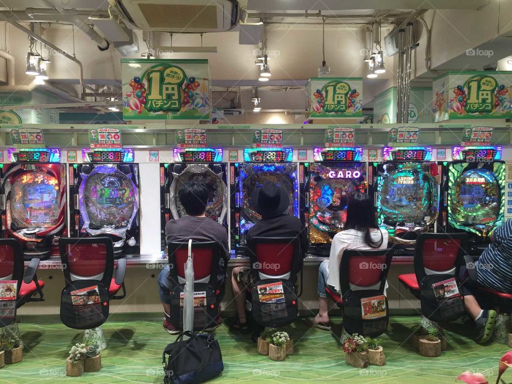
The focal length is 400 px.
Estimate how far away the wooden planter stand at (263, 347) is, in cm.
314.5
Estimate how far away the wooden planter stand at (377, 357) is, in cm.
293.8
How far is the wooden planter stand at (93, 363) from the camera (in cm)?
288.7
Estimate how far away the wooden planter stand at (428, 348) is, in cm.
310.0
